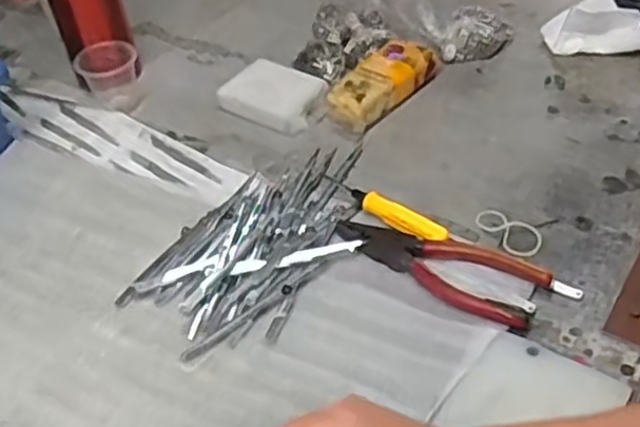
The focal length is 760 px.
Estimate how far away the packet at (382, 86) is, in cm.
67.9
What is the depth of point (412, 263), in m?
0.506
